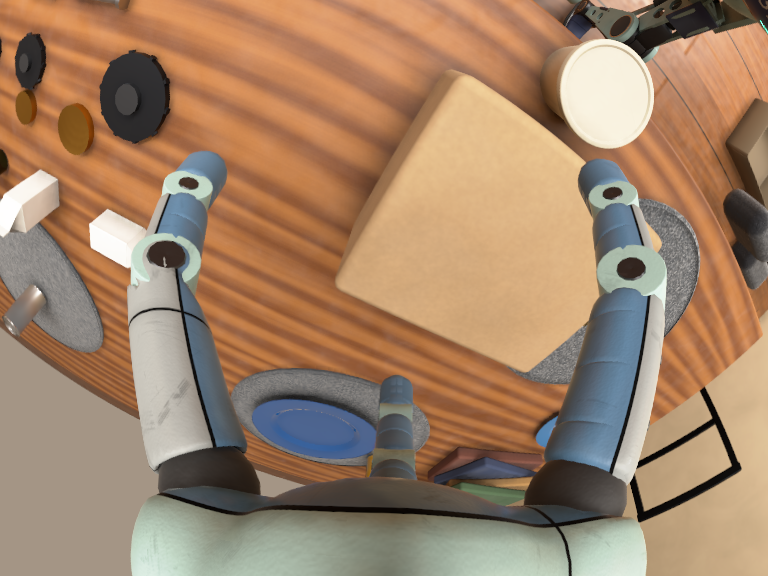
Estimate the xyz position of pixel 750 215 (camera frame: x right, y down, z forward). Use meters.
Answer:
(1.319, -0.261, 0.705)

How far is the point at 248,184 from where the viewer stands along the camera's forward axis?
38.9 cm

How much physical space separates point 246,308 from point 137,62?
40.1 cm

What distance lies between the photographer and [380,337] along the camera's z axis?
546 millimetres

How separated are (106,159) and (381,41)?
1.352 ft

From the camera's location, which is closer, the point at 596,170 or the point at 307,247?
the point at 596,170

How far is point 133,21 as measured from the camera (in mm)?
243

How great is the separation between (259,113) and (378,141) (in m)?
0.139

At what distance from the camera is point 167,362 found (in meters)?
0.053

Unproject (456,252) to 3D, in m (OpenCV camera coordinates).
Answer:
(0.060, -0.030, 0.280)

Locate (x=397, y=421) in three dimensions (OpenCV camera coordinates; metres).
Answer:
(0.006, 0.062, 0.151)

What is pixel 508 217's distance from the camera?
25.5cm

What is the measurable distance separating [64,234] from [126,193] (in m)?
0.232

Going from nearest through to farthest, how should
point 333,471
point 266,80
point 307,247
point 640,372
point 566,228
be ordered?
point 640,372 → point 566,228 → point 266,80 → point 307,247 → point 333,471

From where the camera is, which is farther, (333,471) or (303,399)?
(333,471)

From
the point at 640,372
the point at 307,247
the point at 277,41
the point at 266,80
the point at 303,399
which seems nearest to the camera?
the point at 640,372

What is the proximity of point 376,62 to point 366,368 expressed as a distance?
48.2cm

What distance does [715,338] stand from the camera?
1.695 ft

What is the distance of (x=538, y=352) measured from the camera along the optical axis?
0.347 m

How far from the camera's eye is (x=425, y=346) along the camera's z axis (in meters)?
0.554

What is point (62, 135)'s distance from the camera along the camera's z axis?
31.6 centimetres

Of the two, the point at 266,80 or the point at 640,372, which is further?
the point at 266,80

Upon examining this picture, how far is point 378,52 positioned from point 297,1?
103 millimetres
